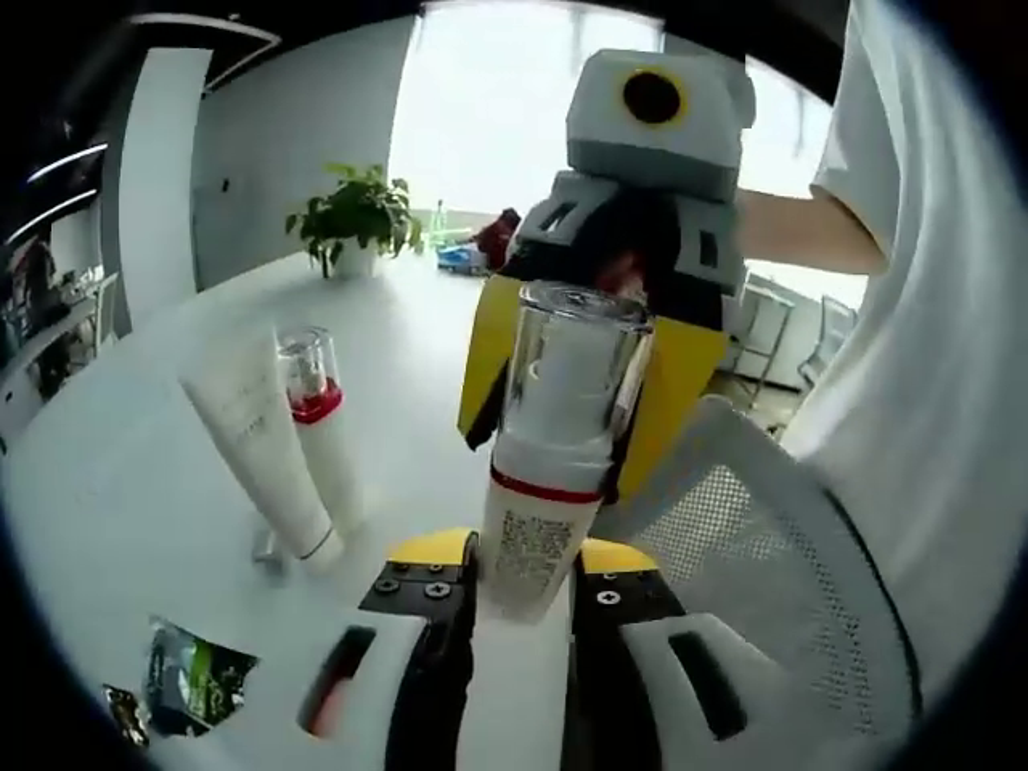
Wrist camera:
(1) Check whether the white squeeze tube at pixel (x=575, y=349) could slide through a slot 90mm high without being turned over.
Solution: no
